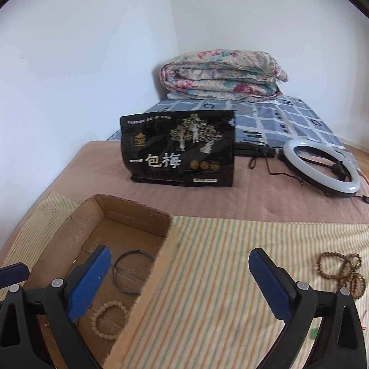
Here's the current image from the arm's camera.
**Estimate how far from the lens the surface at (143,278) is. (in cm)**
roughly 21.6 centimeters

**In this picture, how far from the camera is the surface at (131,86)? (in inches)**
roughly 29.9 inches

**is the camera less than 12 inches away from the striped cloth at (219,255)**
yes

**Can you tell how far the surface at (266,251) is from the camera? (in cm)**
roughly 23.1 centimeters

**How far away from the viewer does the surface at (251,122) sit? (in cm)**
roughly 65.0 centimeters

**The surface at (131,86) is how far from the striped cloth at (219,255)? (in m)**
roughly 0.861 meters

